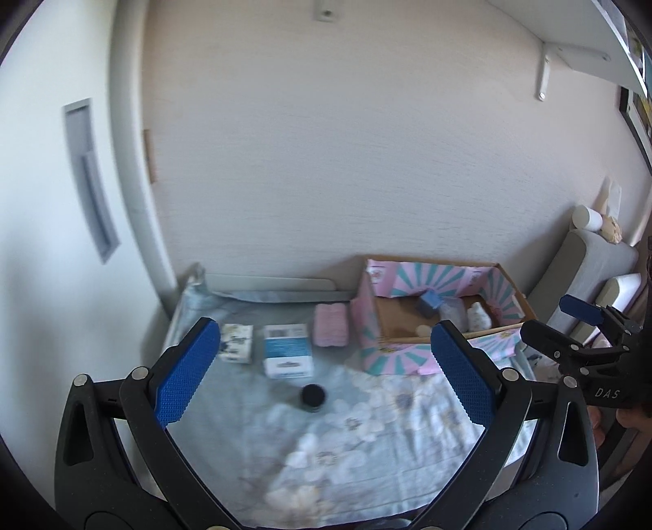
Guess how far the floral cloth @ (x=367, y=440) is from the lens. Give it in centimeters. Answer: That's 28.1 centimeters.
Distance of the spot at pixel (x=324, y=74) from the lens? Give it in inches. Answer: Close to 10.3 inches.
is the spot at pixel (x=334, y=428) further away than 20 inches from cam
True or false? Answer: false
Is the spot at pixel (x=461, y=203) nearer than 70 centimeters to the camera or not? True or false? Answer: true
